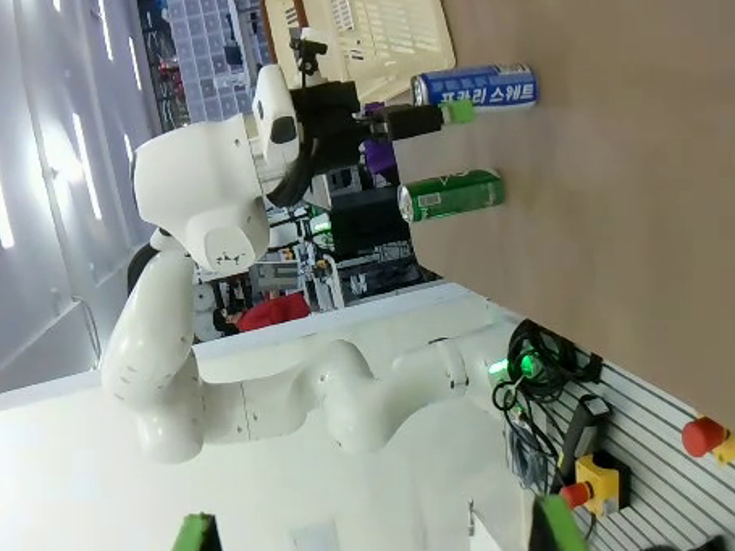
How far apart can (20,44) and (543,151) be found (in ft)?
13.756

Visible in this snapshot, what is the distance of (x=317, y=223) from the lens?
3.096 m

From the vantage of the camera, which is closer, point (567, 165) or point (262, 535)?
point (567, 165)

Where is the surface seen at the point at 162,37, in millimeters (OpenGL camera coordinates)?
(-2799, 3386, -7374)

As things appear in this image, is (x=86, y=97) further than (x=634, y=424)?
Yes

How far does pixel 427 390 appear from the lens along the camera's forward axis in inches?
40.07

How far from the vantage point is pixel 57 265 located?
3.733 metres

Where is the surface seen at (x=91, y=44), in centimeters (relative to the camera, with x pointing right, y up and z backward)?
(-289.2, 254.7, -543.7)

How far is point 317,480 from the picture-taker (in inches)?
82.12

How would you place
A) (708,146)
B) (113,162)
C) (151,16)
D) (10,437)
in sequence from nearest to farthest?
(708,146) < (10,437) < (113,162) < (151,16)

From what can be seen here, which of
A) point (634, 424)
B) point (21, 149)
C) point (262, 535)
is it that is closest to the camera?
point (634, 424)

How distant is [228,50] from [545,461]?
6991mm

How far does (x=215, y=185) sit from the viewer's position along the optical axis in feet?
1.812

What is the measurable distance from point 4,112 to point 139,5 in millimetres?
5053

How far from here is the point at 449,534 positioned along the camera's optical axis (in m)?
2.275

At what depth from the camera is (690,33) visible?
37.1 cm

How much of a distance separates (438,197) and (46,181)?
3.913 meters

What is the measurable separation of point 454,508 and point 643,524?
5.337 ft

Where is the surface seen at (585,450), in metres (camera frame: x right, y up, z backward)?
(0.343, -0.264, -0.836)

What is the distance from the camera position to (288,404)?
97.8 centimetres

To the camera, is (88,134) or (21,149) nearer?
(21,149)

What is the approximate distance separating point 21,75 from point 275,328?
296.1cm

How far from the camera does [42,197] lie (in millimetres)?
3636
